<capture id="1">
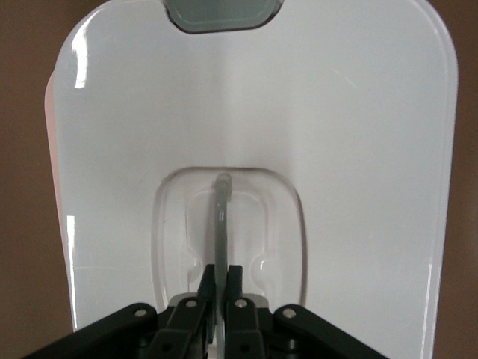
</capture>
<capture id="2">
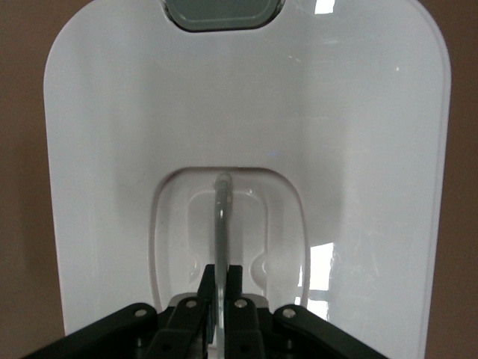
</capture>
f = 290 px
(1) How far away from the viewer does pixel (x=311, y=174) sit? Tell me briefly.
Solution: Along the camera's viewing axis, pixel (x=311, y=174) is 6.2 inches out.
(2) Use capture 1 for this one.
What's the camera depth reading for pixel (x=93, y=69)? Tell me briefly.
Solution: Measured from the camera, pixel (x=93, y=69) is 6.6 inches away.
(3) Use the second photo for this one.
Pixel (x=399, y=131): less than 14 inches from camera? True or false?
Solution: true
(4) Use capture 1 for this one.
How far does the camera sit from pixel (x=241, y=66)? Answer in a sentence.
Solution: As far as I can tell, pixel (x=241, y=66) is 6.4 inches from the camera.
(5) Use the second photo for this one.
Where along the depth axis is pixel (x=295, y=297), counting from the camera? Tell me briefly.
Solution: The camera's distance to pixel (x=295, y=297) comes out to 6.7 inches.
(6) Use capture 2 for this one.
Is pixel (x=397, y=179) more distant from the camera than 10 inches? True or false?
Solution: false
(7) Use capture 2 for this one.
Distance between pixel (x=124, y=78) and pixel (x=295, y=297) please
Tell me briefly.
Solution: The distance from pixel (x=124, y=78) to pixel (x=295, y=297) is 6.3 inches.
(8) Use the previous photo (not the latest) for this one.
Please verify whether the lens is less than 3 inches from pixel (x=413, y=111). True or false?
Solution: false
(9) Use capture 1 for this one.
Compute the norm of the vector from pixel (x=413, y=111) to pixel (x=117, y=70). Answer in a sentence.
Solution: Pixel (x=117, y=70) lies at a distance from pixel (x=413, y=111) of about 6.6 inches.
